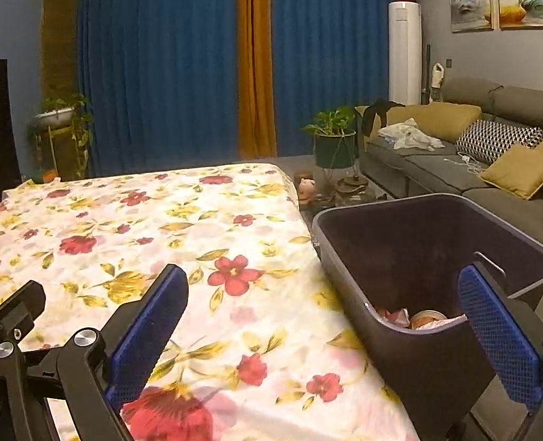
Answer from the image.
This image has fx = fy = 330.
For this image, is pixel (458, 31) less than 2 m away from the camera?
no
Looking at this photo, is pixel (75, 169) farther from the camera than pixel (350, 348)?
yes
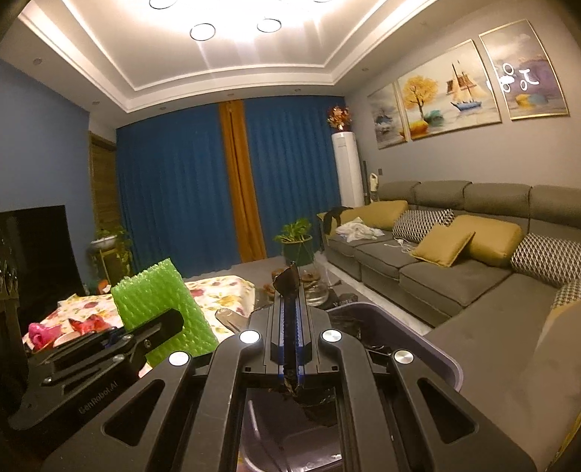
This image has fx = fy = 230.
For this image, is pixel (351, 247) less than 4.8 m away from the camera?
yes
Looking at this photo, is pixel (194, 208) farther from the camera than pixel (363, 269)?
yes
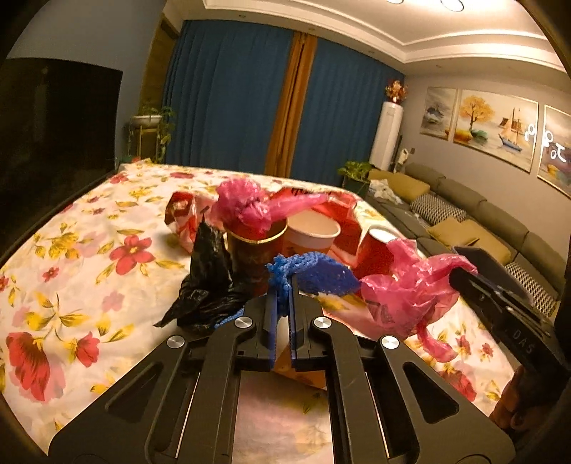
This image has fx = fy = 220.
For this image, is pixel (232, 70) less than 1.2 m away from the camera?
no
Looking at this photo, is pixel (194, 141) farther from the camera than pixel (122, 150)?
yes
